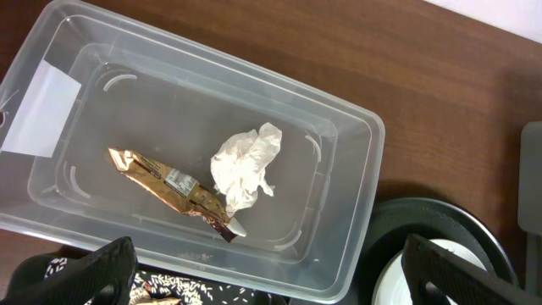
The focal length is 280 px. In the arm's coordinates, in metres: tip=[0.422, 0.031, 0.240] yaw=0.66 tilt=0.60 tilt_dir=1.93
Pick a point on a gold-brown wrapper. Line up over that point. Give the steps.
Gold-brown wrapper: at (174, 186)
Where the gripper would land: (231, 203)
Gap right in the picture ≈ -0.062 m
Gap up in the picture ≈ 0.019 m
Picture right, in the arm's axes = (cos(yaw), sin(yaw)) = (cos(0.66), sin(0.66)) = (0.790, 0.613)
Picture up, in the arm's axes = (-sin(yaw), cos(yaw)) = (-0.613, 0.790)
Move = gap right × picture right + gap up × picture up = -0.062 × (0.790, 0.613) + 0.019 × (-0.613, 0.790) = (-0.061, -0.023) m
Goal = tip + move = (0.422, 0.031) + (-0.061, -0.023) = (0.361, 0.008) m
Distance to move = √((-0.061)² + (-0.023)²) = 0.065 m
Lined up to begin with (within 0.02 m)? 0.065 ≥ 0.02, so no
